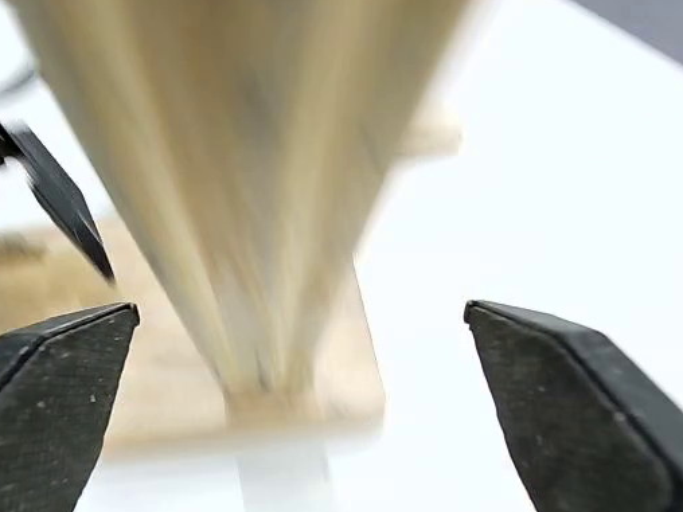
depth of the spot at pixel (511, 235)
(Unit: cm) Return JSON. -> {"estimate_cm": 24.9}
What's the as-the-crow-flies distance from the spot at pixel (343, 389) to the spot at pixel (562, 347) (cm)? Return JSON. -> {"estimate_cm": 13.2}
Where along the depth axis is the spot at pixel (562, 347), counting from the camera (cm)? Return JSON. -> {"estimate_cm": 6.8}
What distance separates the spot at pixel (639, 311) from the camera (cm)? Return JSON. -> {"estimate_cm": 22.2}
